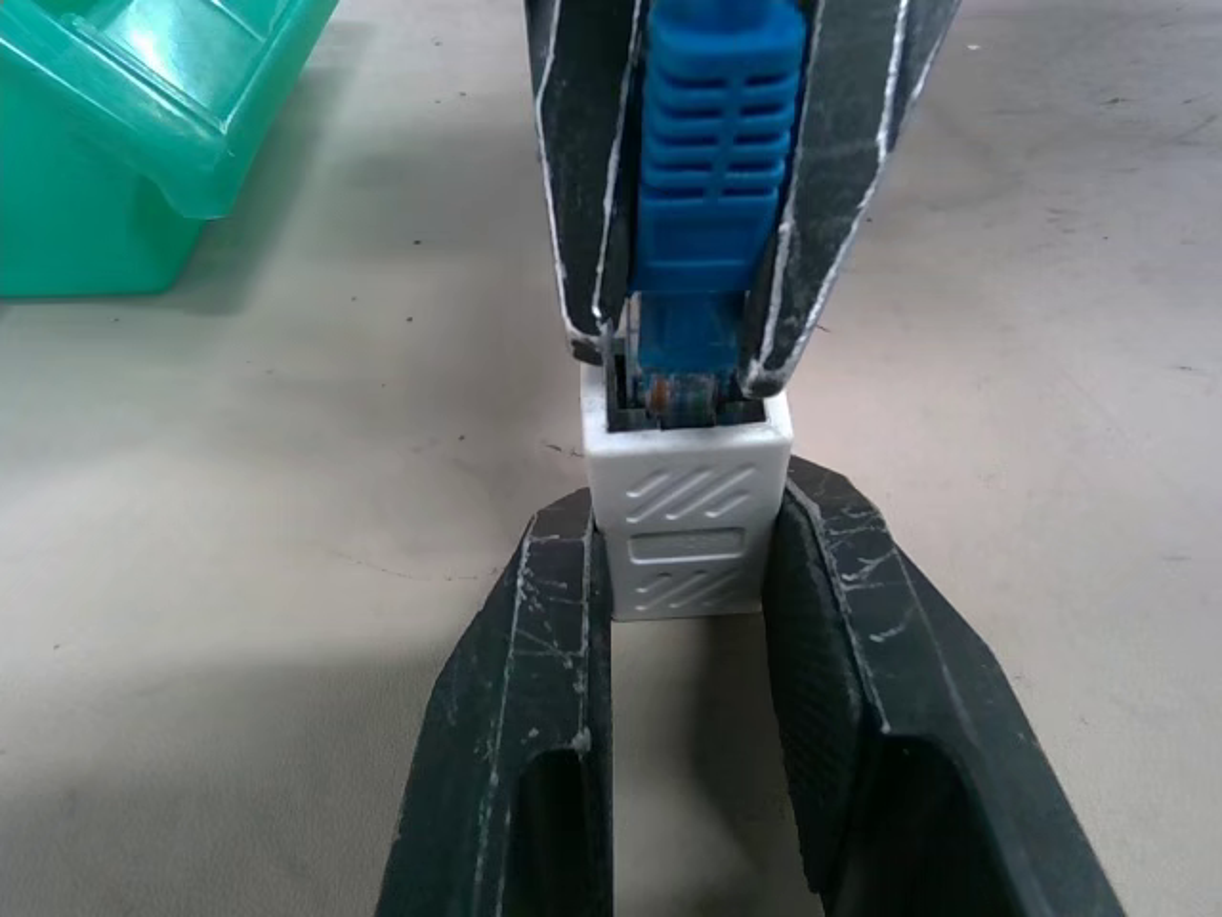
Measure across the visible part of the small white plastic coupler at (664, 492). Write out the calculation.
Actual size ~ 2.0 cm
Edges: (590, 492), (781, 492)
Size in pixels = 781 - 590 = 191 px
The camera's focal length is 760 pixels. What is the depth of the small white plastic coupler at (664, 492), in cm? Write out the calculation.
Depth = focal length * actual size / size in pixels = 760 * 2.0 / 191 = 8.0 cm
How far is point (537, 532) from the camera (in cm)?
7.9
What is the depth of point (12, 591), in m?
0.100
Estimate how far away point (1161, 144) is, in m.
0.151
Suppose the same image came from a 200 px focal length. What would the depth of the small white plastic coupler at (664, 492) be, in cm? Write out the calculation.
Depth = focal length * actual size / size in pixels = 200 * 2.0 / 191 = 2.1 cm
